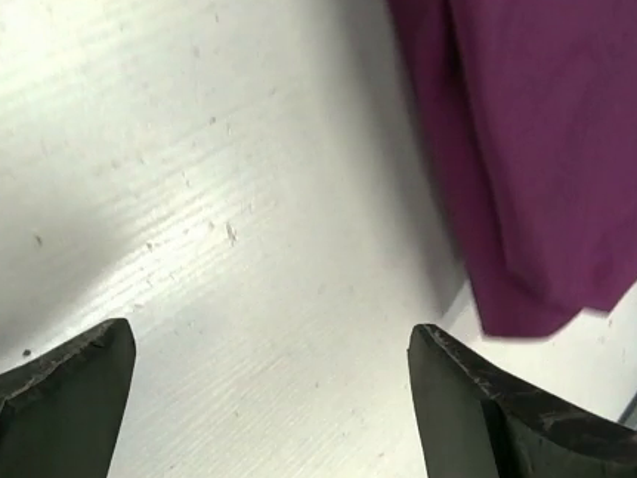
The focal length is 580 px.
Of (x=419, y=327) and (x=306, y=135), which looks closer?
(x=419, y=327)

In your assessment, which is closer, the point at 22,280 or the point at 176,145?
the point at 22,280

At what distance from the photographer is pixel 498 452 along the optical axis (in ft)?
0.279

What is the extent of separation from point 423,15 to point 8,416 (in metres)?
0.205

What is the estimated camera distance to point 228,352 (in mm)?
219

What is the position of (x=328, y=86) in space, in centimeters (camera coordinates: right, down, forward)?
(0.4, -6.0, 23.4)

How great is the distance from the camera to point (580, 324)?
1.397ft

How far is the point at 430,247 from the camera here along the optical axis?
0.294 metres

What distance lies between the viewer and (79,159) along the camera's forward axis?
0.172 meters

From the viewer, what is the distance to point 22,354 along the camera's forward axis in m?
0.168

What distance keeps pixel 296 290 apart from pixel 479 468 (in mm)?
149

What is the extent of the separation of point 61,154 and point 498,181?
0.167 metres

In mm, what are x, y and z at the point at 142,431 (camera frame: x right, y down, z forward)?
(-62, 68, 198)

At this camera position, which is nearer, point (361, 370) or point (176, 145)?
point (176, 145)

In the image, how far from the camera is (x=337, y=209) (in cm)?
24.7

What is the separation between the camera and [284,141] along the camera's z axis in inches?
8.79

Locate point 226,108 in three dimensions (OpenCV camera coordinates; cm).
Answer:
(-3.2, -4.5, 20.5)

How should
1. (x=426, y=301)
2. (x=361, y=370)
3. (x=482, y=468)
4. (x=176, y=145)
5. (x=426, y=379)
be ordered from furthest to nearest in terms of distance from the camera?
1. (x=426, y=301)
2. (x=361, y=370)
3. (x=176, y=145)
4. (x=426, y=379)
5. (x=482, y=468)

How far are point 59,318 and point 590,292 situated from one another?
234 mm

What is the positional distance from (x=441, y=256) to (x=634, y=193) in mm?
104

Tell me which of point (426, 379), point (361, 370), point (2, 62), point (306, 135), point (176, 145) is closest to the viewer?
point (426, 379)

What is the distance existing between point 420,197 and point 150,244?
0.462 feet

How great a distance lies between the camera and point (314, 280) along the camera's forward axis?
243 mm
